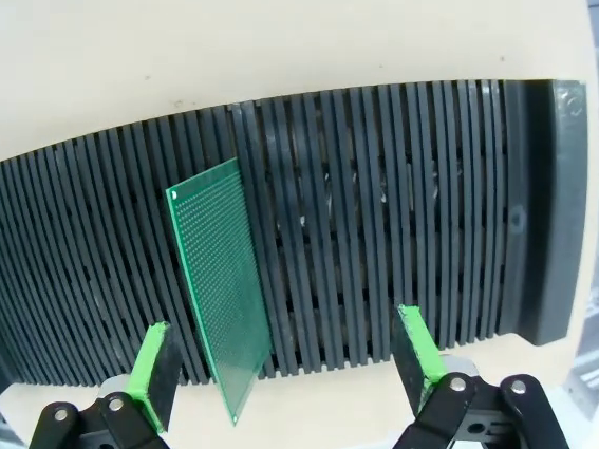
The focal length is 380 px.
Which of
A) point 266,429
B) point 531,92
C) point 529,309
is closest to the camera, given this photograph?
point 531,92

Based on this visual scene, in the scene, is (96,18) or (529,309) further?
(529,309)

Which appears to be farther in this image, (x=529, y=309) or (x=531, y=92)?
(x=529, y=309)

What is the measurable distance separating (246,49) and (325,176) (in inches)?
3.45

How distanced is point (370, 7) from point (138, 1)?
140 millimetres

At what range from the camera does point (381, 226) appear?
0.710 feet

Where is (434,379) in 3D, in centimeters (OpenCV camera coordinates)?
(3.8, 4.3, 9.6)

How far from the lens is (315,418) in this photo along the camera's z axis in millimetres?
282

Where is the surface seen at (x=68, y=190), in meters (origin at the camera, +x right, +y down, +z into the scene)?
(-0.141, -0.021, 0.202)

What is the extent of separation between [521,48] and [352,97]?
0.13 metres

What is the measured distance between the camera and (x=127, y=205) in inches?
8.10

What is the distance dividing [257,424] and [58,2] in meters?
0.35

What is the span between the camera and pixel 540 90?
183 mm

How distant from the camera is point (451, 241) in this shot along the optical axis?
0.22 meters

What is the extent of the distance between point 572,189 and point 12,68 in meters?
0.38

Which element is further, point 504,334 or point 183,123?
point 504,334

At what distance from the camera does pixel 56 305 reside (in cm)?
22.5

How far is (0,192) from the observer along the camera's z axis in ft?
0.66

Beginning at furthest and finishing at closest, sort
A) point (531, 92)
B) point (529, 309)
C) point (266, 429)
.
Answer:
point (266, 429)
point (529, 309)
point (531, 92)

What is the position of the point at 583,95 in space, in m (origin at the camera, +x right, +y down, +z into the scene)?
(0.167, -0.076, 0.172)

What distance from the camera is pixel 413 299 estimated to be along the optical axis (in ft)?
0.77

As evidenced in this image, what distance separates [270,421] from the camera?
28.1 cm

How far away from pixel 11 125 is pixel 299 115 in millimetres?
202
